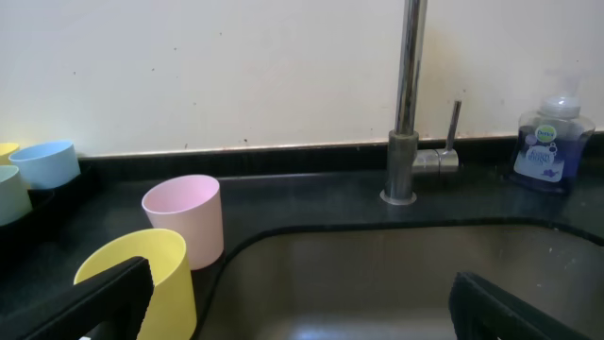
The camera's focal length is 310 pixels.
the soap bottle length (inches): 4.7
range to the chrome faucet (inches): 14.3
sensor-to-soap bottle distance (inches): 14.1
